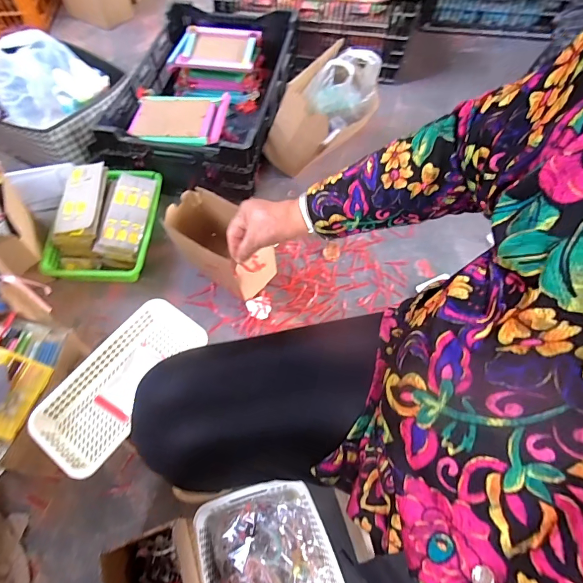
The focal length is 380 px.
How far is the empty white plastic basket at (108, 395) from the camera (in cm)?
58.5
